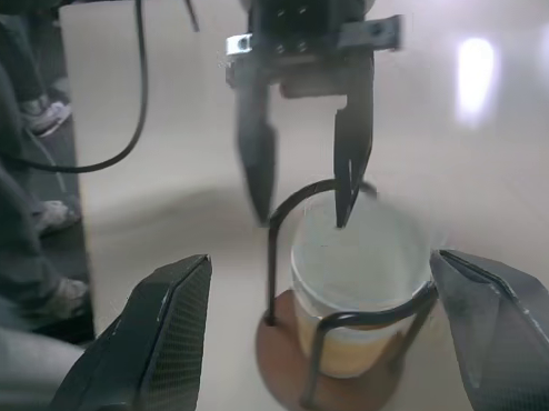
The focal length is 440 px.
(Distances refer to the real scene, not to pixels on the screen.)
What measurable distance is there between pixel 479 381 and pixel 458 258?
0.026m

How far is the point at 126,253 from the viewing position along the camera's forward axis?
1.178ft

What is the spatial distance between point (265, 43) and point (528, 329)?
15.9 cm

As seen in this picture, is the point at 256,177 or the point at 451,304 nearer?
the point at 451,304

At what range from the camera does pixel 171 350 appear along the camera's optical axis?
2.77 inches

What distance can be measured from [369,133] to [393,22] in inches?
1.89

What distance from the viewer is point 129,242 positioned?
36.6cm

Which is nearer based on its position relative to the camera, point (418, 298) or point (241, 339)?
point (418, 298)

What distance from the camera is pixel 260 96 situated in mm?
201

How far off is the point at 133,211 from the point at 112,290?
7.8 cm

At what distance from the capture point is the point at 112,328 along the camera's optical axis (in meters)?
0.069

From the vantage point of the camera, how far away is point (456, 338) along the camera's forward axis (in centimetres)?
8.8

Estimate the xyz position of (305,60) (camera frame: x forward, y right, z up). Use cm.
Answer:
(18.6, 1.3, 6.1)

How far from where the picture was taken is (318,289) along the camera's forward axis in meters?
0.211

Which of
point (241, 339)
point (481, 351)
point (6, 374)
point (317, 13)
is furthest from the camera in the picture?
point (6, 374)

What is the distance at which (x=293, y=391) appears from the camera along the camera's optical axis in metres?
0.278

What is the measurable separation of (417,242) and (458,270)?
14.0 cm

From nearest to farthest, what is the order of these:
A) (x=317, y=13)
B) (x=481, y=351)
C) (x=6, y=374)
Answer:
1. (x=481, y=351)
2. (x=317, y=13)
3. (x=6, y=374)

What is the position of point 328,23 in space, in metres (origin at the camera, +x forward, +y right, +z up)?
(0.179, 0.022, 0.073)

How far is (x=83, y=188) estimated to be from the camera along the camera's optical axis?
405 millimetres

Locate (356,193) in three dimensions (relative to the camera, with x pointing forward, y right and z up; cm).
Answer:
(21.5, 4.0, 0.6)

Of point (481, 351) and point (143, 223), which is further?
point (143, 223)
